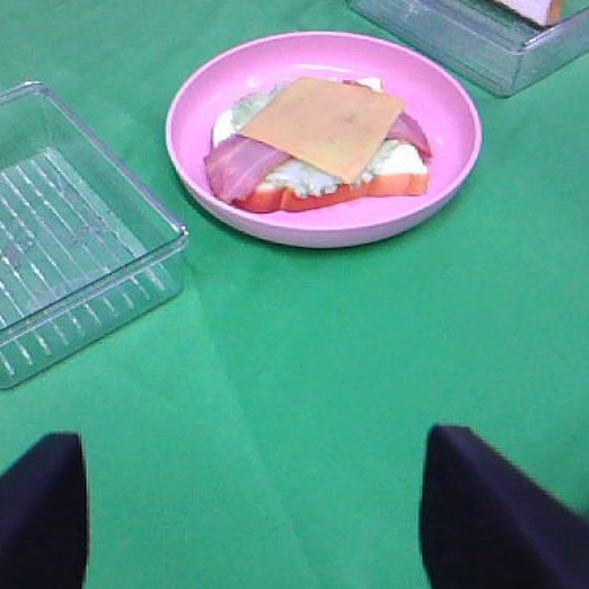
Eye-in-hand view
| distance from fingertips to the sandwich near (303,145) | 40.3 centimeters |
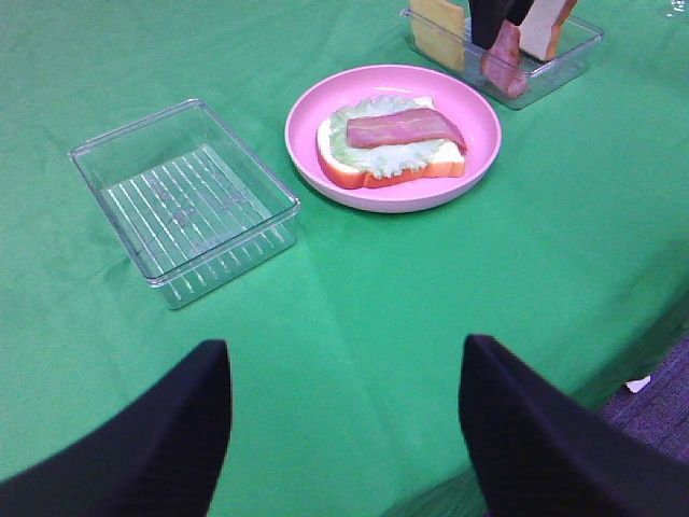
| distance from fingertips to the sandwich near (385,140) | 41.1 centimeters |
